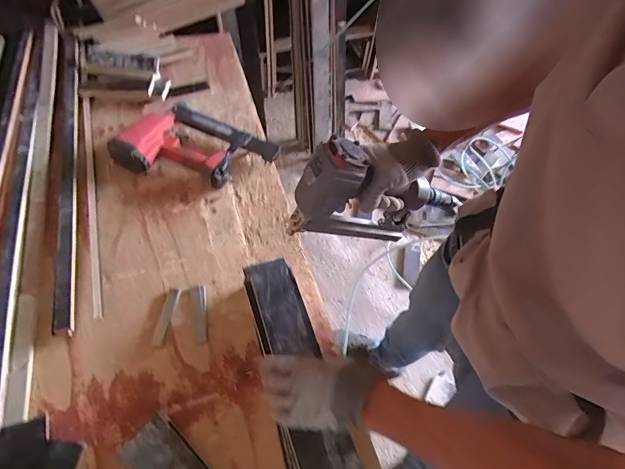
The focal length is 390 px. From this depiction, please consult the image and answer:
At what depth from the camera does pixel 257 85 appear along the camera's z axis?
6.755ft

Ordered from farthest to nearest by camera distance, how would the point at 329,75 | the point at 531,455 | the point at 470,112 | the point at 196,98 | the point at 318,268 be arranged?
the point at 329,75, the point at 318,268, the point at 196,98, the point at 470,112, the point at 531,455

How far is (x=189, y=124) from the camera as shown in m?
0.986

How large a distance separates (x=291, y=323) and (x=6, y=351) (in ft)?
1.689

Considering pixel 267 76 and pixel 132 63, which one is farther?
pixel 267 76

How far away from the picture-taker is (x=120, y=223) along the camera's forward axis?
87.6 centimetres

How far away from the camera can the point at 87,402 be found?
0.663m

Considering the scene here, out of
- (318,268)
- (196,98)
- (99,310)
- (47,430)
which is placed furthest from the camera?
(318,268)

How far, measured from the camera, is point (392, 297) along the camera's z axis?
1.527 metres

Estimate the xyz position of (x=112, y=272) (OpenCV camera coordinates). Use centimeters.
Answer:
(-40.2, 7.6, 78.4)

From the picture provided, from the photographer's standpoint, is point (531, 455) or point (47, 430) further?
point (47, 430)

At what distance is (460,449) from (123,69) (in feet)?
3.924

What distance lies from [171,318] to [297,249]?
0.289 meters

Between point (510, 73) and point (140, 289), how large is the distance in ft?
2.378

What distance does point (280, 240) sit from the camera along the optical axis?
0.861 m

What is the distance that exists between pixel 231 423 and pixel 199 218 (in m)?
0.439

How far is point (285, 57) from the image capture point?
2072 millimetres

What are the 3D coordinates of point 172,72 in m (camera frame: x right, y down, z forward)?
(-0.413, -0.480, 1.154)

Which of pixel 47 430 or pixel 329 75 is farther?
pixel 329 75

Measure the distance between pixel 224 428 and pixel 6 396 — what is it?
1.184ft

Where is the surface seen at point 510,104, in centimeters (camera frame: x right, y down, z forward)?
(25.6, -16.7, 50.3)

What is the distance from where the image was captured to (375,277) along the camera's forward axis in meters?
1.588

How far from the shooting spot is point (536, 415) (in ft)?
1.333
